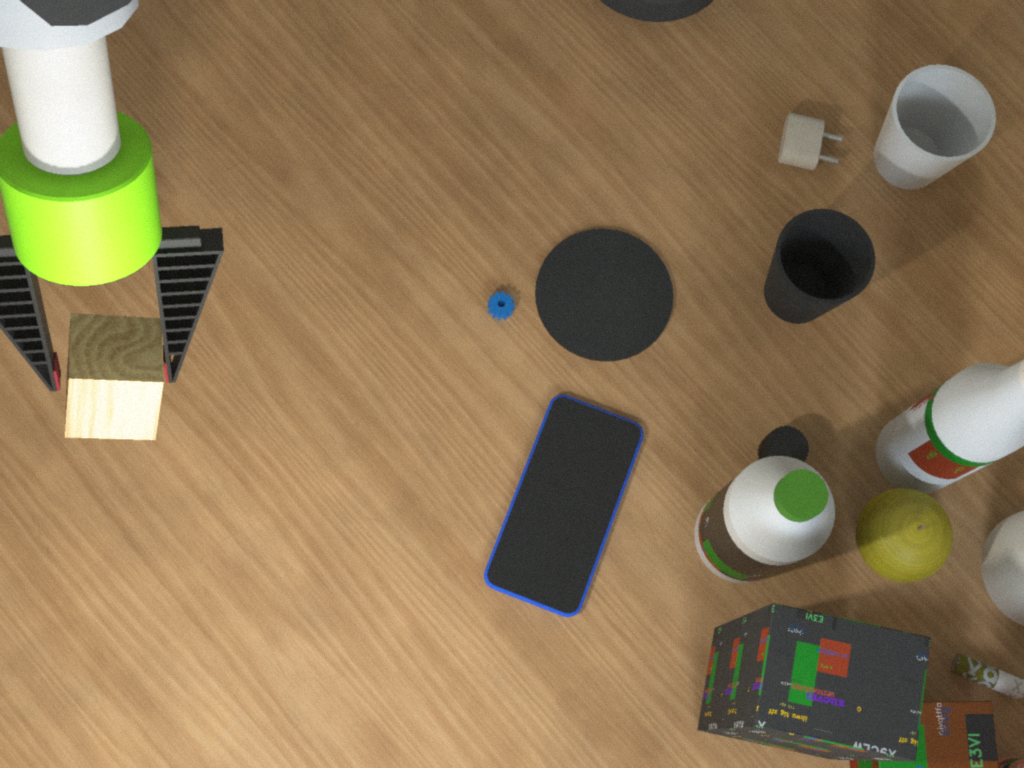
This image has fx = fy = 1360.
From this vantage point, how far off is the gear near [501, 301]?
99.7 centimetres

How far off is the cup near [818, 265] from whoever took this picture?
101.4 centimetres

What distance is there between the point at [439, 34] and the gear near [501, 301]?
22.6 centimetres

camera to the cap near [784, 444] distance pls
96.5 centimetres

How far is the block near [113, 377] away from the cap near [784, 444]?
47.8 centimetres

